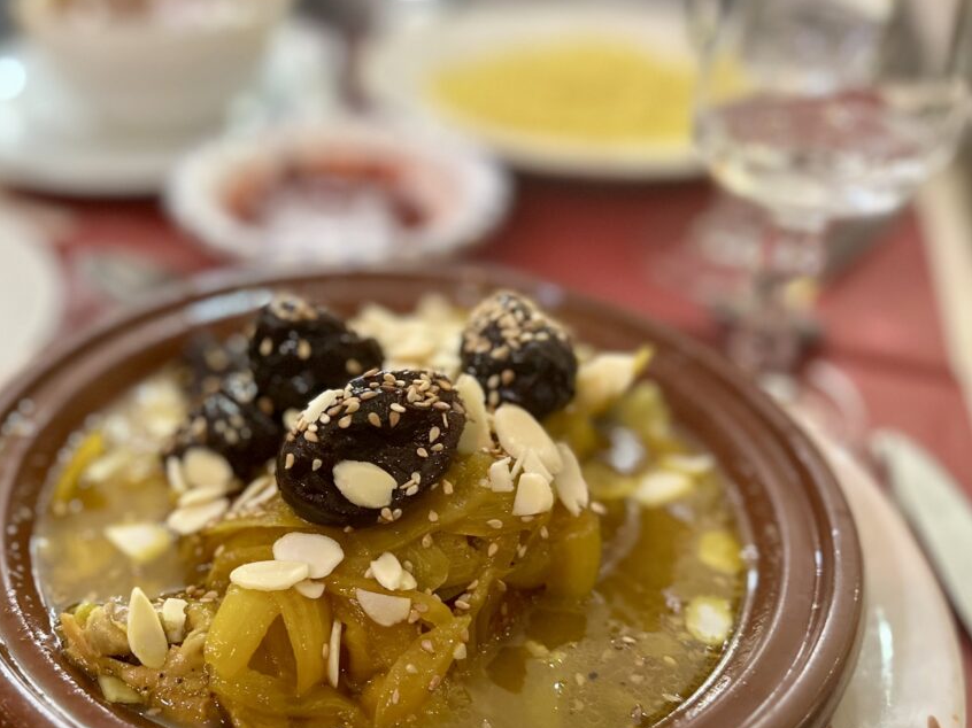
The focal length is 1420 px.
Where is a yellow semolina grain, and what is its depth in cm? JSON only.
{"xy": [571, 93], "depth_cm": 61.9}
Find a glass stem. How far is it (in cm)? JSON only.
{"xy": [779, 297], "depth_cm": 44.9}
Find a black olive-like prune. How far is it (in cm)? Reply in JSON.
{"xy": [371, 448], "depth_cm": 30.1}
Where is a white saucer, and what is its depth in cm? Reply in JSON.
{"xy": [56, 137], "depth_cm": 61.0}
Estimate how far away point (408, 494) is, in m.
0.301
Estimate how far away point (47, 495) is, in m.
0.357
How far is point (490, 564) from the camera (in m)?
0.309
